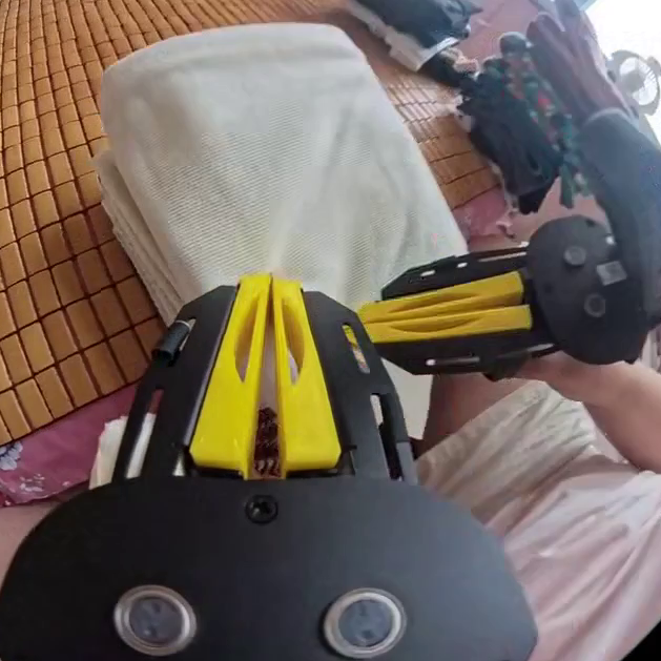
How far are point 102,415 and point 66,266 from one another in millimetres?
137

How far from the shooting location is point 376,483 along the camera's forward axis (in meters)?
0.06

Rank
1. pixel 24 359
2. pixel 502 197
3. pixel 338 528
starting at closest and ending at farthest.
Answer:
pixel 338 528 < pixel 24 359 < pixel 502 197

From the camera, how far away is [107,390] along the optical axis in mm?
201

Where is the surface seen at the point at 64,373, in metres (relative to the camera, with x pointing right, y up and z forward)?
(-0.217, -0.048, 0.182)

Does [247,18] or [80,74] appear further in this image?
[247,18]

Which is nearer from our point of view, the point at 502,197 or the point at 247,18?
the point at 247,18

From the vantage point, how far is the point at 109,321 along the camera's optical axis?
0.676 ft

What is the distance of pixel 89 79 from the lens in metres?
0.19

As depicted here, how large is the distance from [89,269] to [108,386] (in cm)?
10.5

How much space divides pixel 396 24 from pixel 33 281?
0.78 metres

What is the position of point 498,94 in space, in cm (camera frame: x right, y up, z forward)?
(41.4, 49.5, 47.5)

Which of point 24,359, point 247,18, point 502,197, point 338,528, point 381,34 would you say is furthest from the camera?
point 502,197

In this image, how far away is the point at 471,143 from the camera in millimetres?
584

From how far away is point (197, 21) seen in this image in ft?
0.90

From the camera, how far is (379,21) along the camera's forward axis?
0.41 m

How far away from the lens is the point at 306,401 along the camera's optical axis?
0.250ft

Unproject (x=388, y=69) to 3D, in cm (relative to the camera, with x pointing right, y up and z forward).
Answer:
(15.8, 55.3, 48.2)

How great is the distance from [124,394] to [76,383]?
1.74 inches

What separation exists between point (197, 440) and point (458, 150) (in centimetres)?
70.3

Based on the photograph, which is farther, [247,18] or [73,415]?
[247,18]

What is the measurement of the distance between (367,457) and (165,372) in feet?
0.19

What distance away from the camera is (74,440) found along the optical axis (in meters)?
0.18
